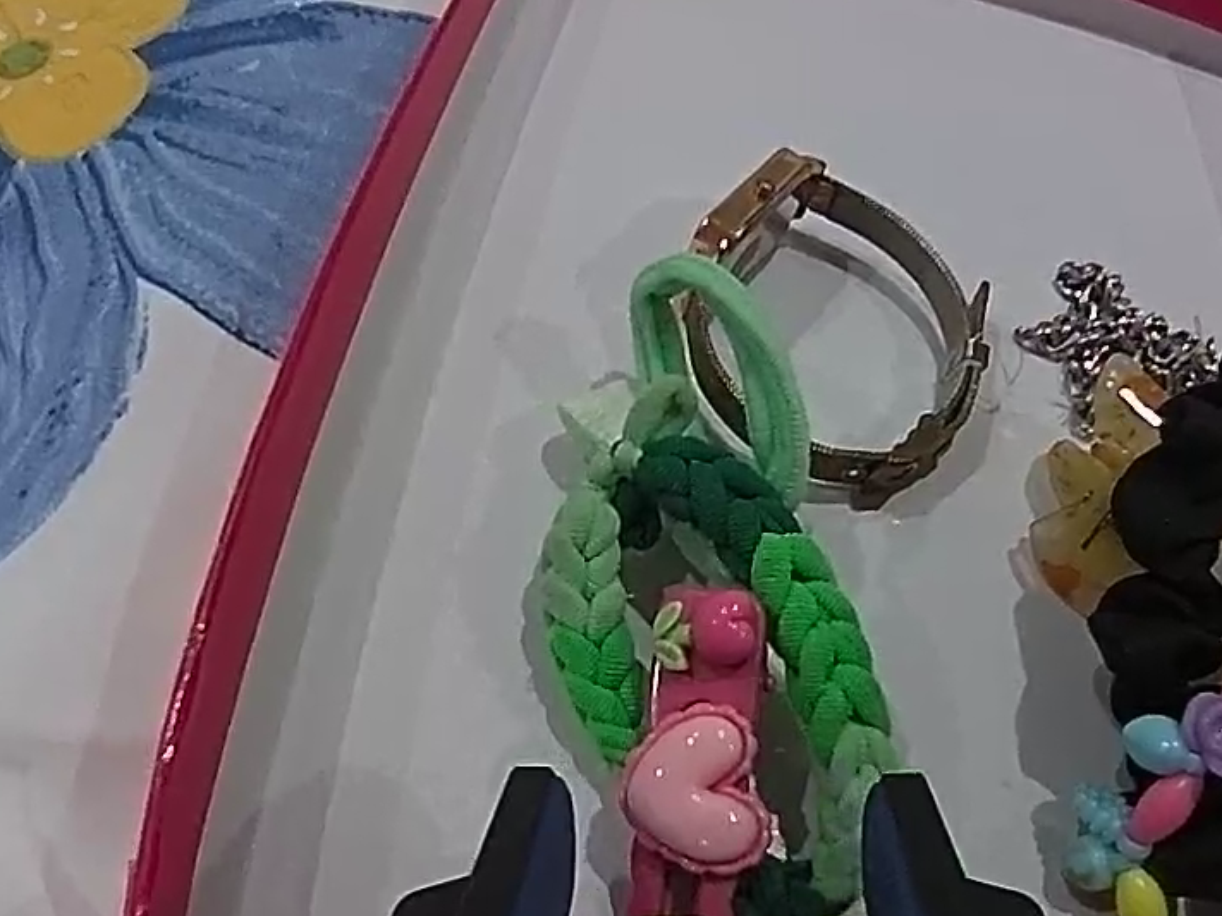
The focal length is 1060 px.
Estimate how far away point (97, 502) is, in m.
0.153
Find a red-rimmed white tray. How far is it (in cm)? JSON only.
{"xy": [664, 14], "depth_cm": 23.5}
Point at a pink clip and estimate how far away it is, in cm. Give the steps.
Pixel: (693, 805)
Endpoints: (629, 758), (753, 753)
Apparent size = sqrt((753 - 629)^2 + (758 - 753)^2) = 124 px
Real size ≈ 1.6 cm
Depth = focal length * real size / apparent size = 1060 * 1.6 / 124 = 13.7 cm
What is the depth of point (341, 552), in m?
0.157
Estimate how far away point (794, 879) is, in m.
0.134
